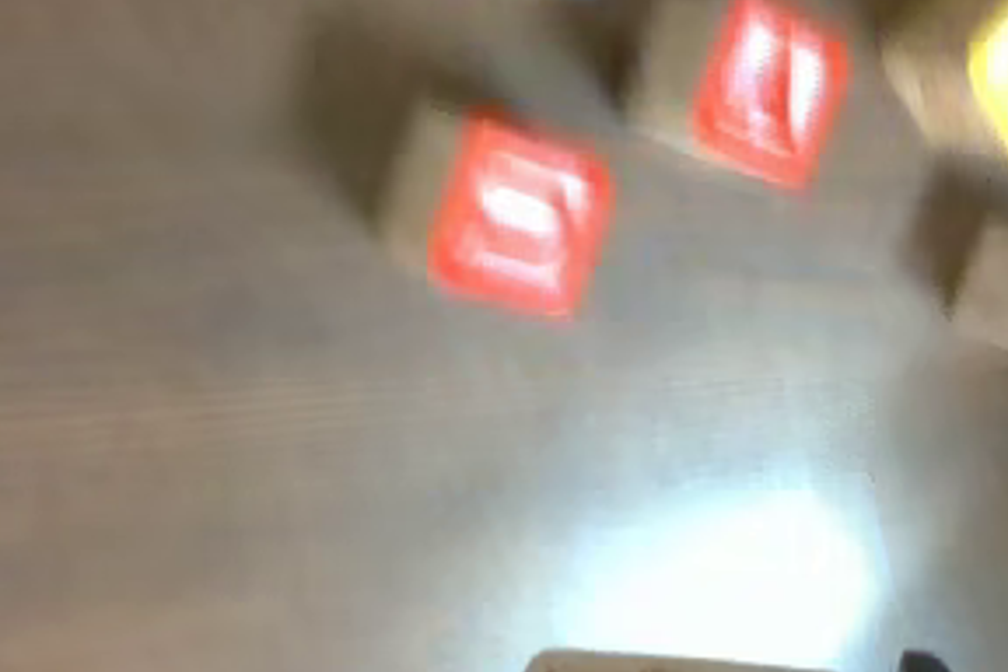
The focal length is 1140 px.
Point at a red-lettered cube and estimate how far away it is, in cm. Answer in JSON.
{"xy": [498, 197], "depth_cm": 20.9}
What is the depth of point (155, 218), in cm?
21.0
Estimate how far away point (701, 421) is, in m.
0.282
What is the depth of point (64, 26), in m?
0.195
